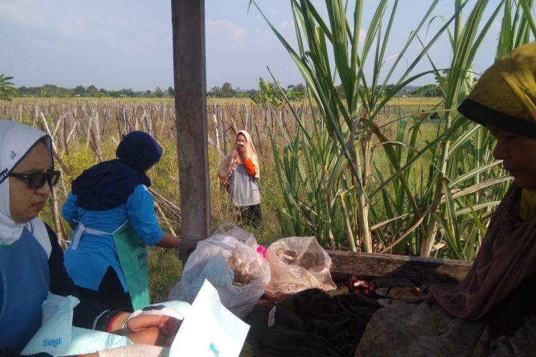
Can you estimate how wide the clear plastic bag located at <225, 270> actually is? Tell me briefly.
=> 1.1 ft, roughly.
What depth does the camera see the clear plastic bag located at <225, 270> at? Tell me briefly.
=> The depth is 7.0 ft.
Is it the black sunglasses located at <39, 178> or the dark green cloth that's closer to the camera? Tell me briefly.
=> The black sunglasses is nearer the lens.
